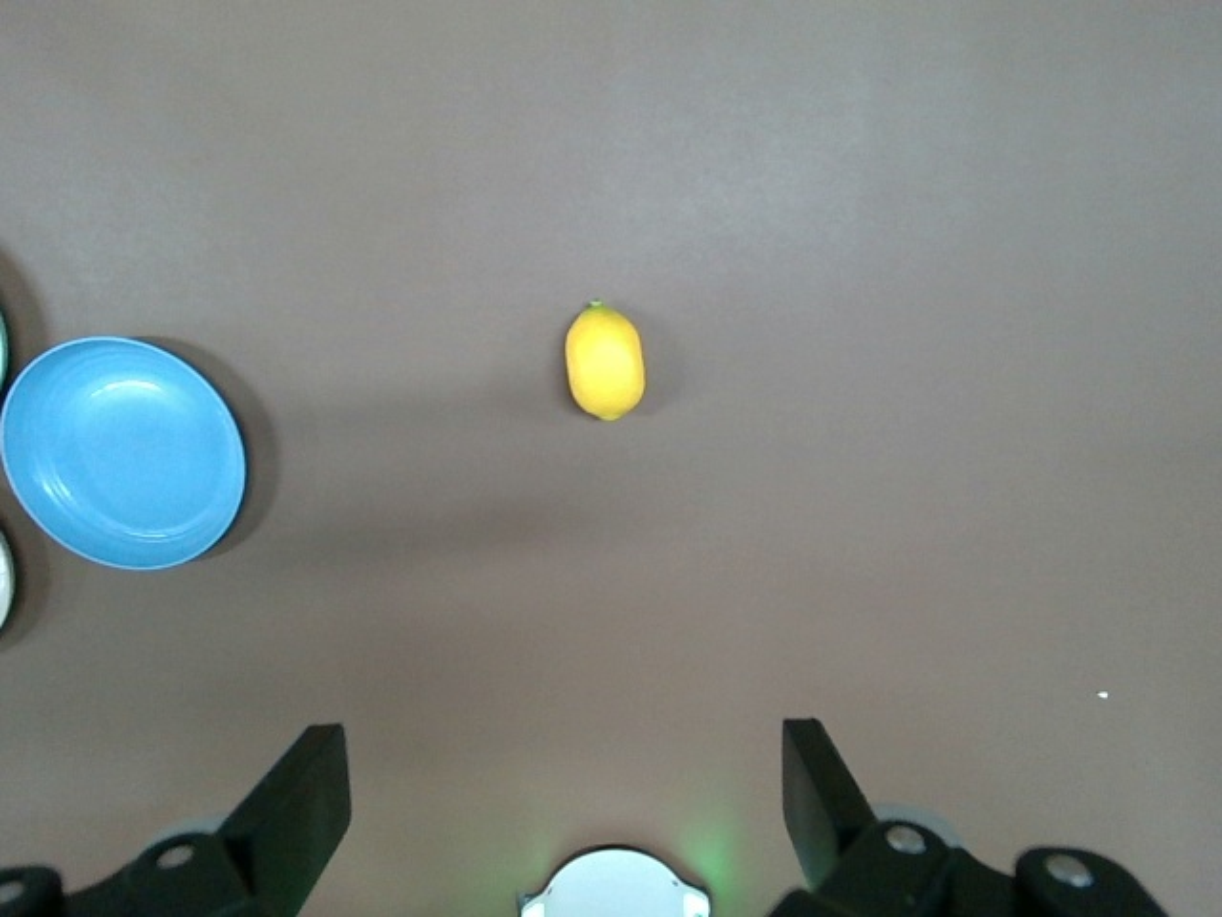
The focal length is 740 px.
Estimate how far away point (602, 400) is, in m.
0.56
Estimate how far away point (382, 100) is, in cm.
56.1
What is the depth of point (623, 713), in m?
0.69
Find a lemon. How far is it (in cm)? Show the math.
Position in the image: (604, 358)
Edges: (596, 300), (613, 419)
Size in the image = √((613 − 596)² + (419 − 300)²) = 120 px
Physical size ≈ 9.3 cm
Depth = focal length × physical size / size in the image = 740 × 9.3 / 120 = 57.4 cm
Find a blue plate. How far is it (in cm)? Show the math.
Position in the image: (125, 459)
Edges: (123, 339), (123, 568)
Size in the image = 568 − 339 = 229 px
Physical size ≈ 19.5 cm
Depth = focal length × physical size / size in the image = 740 × 19.5 / 229 = 63.0 cm
